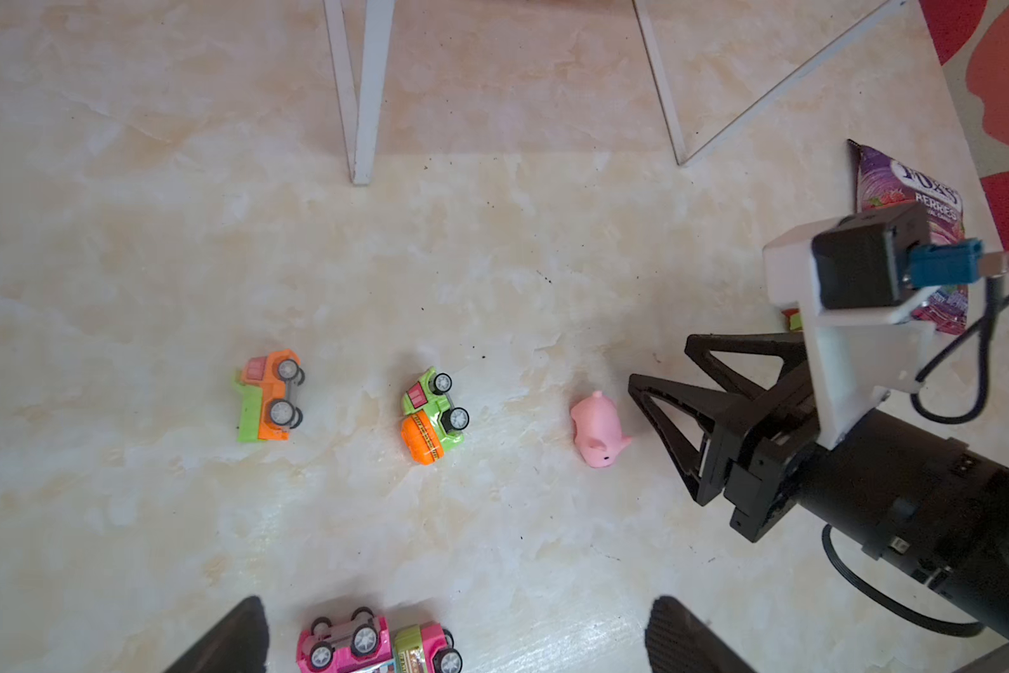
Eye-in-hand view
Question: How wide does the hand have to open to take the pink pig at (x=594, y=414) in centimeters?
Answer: The width across the pink pig at (x=594, y=414) works out to 3.3 centimeters.

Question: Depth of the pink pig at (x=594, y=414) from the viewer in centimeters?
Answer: The pink pig at (x=594, y=414) sits 29.3 centimeters from the camera.

